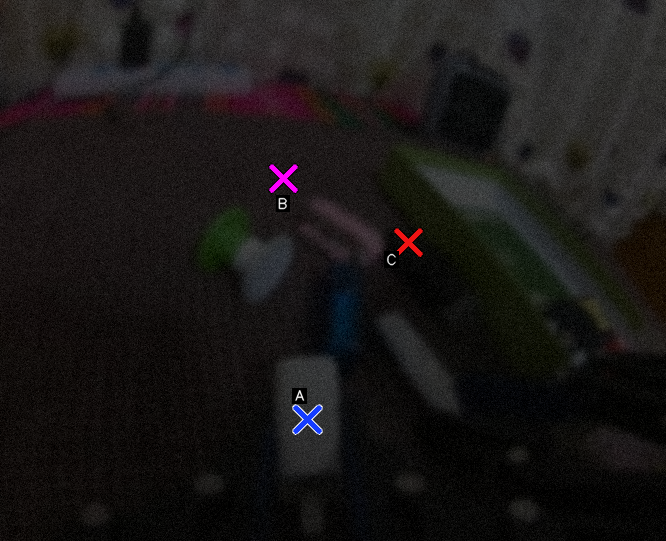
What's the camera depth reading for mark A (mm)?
Looks like 100mm.
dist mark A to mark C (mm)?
The distance is about 135mm.
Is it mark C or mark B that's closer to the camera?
Closer: mark C
